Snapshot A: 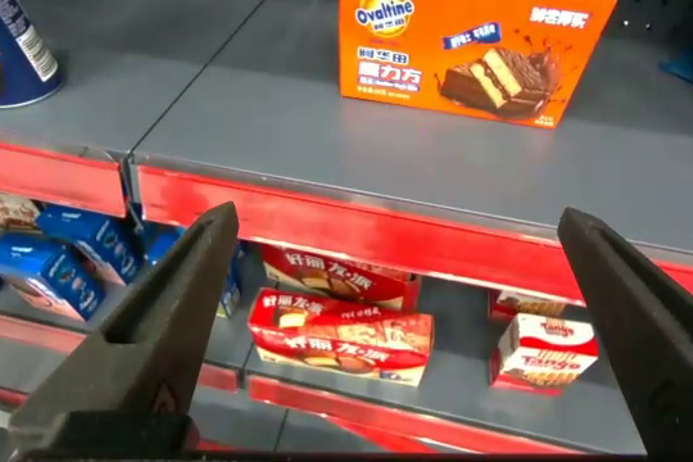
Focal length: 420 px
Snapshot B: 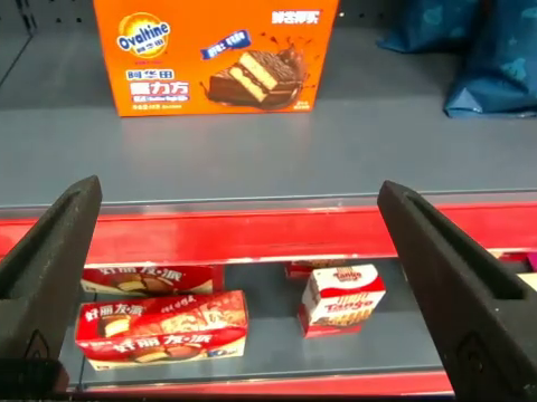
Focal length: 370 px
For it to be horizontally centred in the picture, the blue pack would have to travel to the left.
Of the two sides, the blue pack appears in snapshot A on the left.
